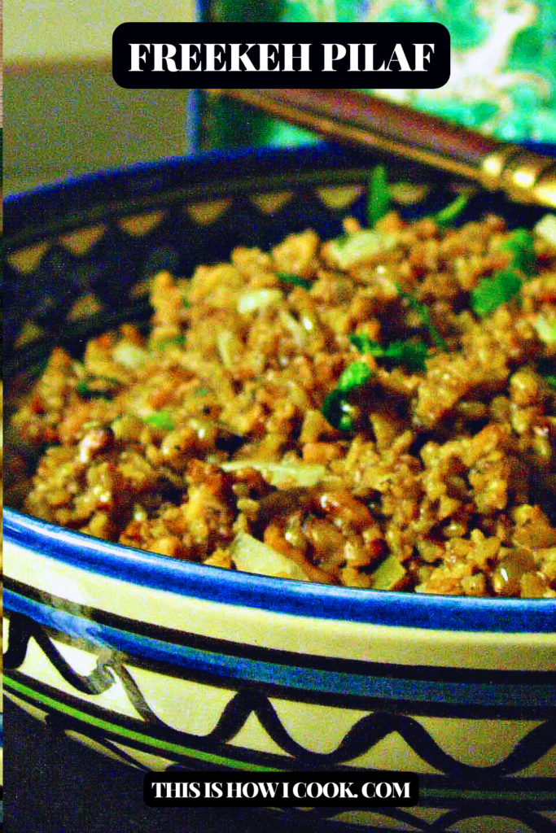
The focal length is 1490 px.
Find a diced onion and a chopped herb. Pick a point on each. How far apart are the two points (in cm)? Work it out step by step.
Diced onion: pixel (282, 473), depth ≈ 37.7 cm
Chopped herb: pixel (393, 351), depth ≈ 39.2 cm
Difference in the image plane ≈ 4.3 cm
Depth difference = 39.2 − 37.7 = 1.5 cm
Total distance = √(difference in the image plane² + depth difference²) = √(4.3² + 1.5²) = 4.6 cm
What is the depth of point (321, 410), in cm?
38.3
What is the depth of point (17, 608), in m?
0.331
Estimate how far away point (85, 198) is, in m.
0.497
